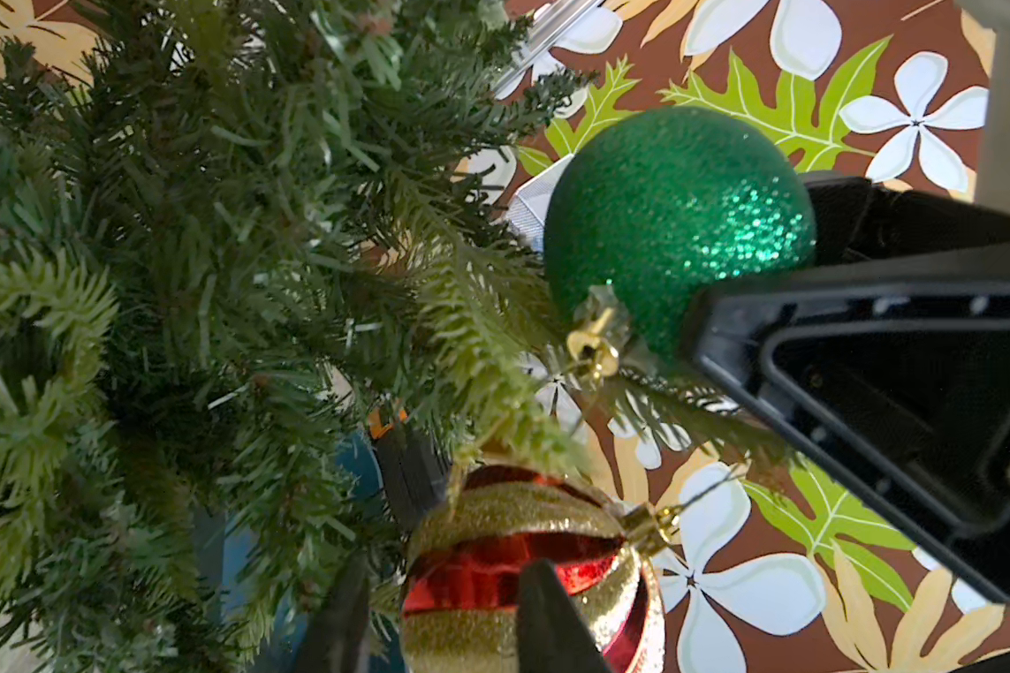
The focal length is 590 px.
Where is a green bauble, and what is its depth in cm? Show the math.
Position in the image: (680, 207)
Endpoints: (602, 134), (708, 284)
Size in the image = sqrt((708 - 602)^2 + (284 - 134)^2) = 184 px
True size: about 3.7 cm
Depth = focal length * true size / size in the image = 590 * 3.7 / 184 = 11.9 cm
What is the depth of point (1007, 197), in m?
0.152
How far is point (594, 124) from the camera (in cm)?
82.7
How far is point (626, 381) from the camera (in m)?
0.134
